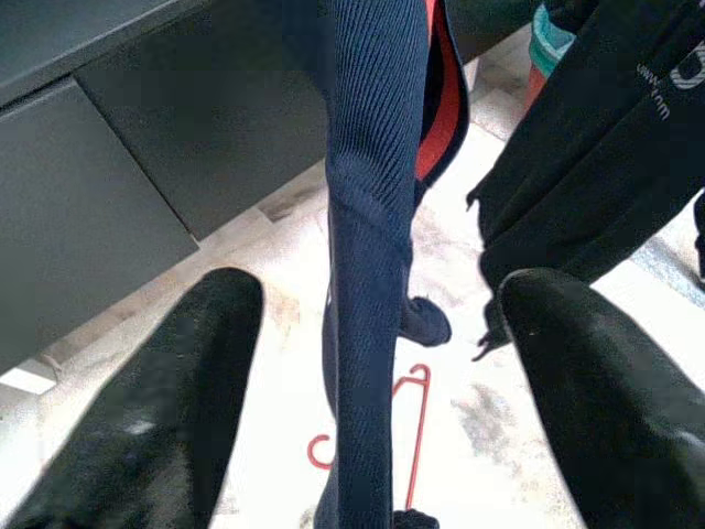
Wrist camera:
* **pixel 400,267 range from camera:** 0.10 metres
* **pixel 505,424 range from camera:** 0.74 metres
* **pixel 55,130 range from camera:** 0.43 metres
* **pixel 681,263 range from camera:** 0.84 metres
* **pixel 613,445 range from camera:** 0.06 metres
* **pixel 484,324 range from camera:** 0.82 metres
